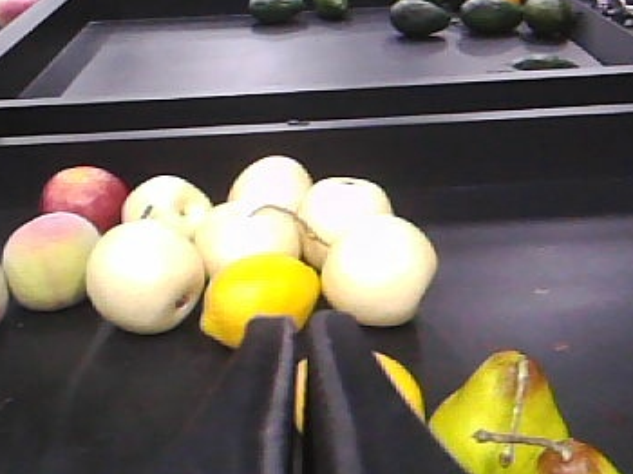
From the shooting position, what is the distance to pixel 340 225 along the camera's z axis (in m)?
0.70

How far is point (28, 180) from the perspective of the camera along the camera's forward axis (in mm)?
876

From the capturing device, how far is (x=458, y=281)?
0.72 m

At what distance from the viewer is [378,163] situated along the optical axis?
0.87 m

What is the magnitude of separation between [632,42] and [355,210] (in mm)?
634

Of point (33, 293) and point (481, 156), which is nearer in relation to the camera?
point (33, 293)

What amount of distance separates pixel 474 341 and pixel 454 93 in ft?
1.26

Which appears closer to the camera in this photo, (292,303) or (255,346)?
(255,346)

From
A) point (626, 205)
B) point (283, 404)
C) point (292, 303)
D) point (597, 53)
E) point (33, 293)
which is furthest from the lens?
point (597, 53)

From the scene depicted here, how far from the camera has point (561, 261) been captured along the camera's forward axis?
0.74 metres

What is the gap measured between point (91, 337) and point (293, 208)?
0.19m

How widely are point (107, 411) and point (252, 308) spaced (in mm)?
115

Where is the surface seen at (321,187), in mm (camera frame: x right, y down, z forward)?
(3, -41, 736)

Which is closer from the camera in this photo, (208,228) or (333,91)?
(208,228)

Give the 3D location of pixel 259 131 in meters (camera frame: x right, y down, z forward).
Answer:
(-0.056, -0.102, 0.858)

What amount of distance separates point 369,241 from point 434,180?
263mm

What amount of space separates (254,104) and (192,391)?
42.4 centimetres

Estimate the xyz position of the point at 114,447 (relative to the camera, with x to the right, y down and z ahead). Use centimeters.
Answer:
(-12.4, 12.8, 56.0)

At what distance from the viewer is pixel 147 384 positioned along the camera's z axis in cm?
61.8

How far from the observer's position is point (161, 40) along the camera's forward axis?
1457 millimetres

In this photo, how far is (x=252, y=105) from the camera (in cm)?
95.4

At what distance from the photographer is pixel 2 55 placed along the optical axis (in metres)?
1.14

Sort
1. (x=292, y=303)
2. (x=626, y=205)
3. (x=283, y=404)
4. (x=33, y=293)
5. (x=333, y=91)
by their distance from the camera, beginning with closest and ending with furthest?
(x=283, y=404)
(x=292, y=303)
(x=33, y=293)
(x=626, y=205)
(x=333, y=91)
